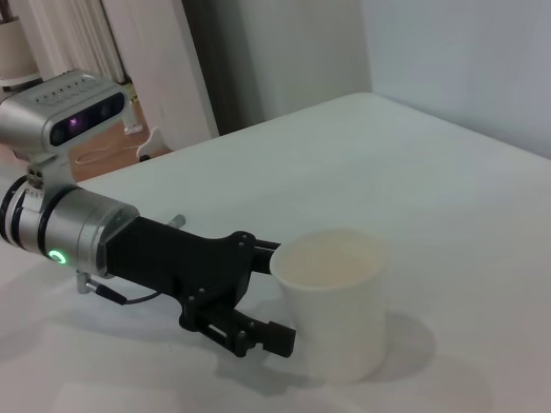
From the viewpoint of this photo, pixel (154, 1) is 1.879m away.
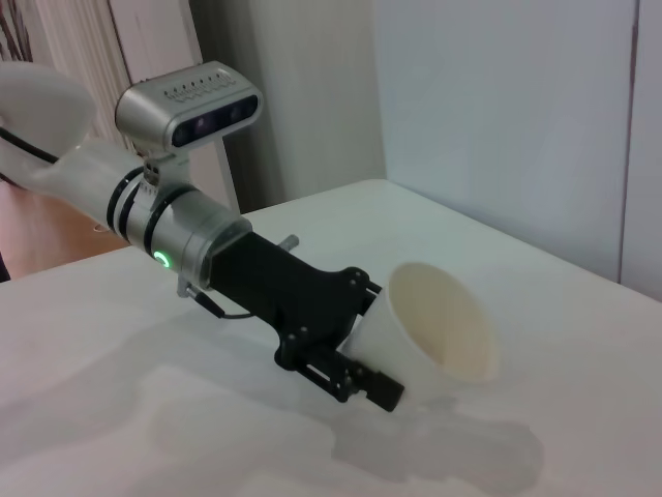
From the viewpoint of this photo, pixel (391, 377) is 0.392m away.
